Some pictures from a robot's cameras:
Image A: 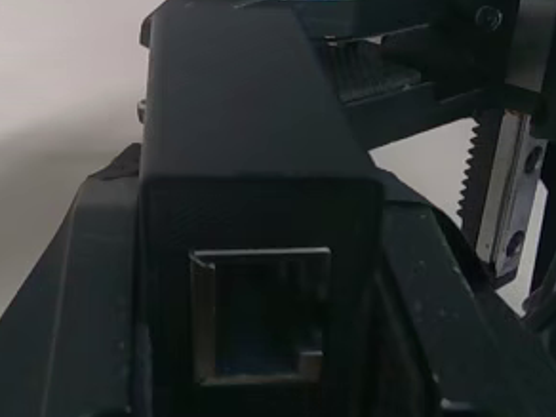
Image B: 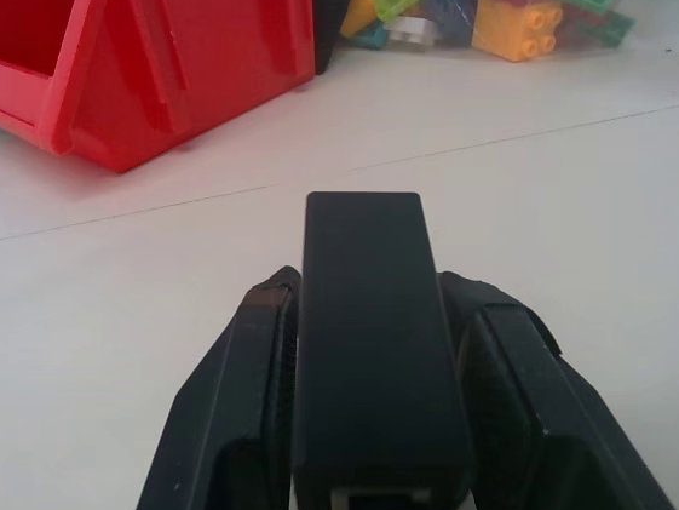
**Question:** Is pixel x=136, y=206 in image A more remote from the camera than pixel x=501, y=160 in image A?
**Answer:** No.

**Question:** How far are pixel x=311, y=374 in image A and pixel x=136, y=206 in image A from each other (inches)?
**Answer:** 0.9 inches.

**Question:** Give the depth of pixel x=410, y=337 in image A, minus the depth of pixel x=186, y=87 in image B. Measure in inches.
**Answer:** -6.2 inches.

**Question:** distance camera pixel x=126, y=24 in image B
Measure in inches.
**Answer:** 7.5 inches.

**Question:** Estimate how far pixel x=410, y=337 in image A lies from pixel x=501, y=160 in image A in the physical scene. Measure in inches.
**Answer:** 4.5 inches.

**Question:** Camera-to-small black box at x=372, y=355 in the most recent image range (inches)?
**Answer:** 2.6 inches.

